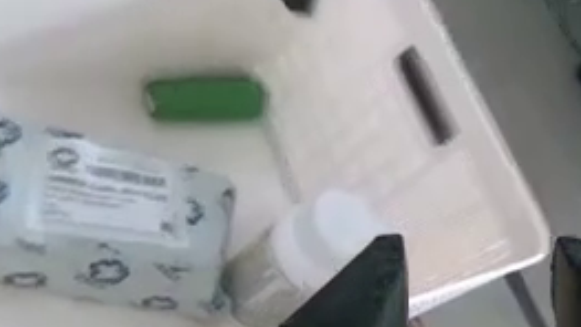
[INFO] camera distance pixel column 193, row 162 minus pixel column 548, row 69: -2.190 m.
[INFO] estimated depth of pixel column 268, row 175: 0.642 m.
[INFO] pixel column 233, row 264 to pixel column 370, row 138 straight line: 0.141 m.
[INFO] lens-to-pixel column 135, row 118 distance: 0.606 m.
